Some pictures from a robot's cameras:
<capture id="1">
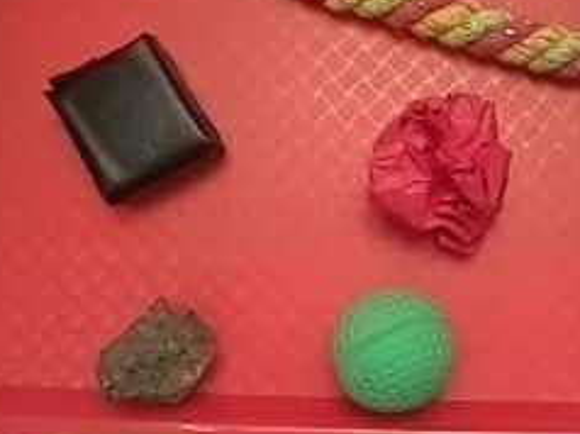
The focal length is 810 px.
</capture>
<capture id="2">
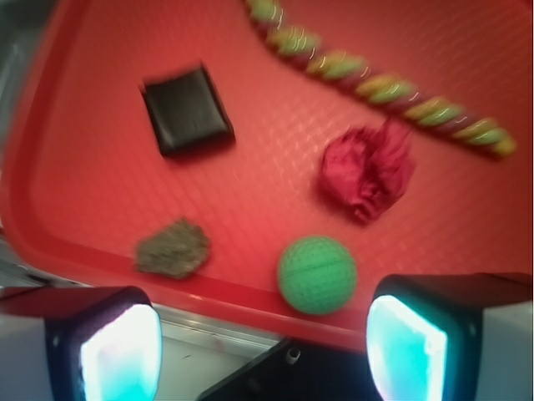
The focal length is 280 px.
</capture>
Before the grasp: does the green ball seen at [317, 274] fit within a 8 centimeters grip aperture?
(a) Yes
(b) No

(a)

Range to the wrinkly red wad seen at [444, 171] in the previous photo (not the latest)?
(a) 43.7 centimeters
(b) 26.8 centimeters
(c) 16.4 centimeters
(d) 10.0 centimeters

(b)

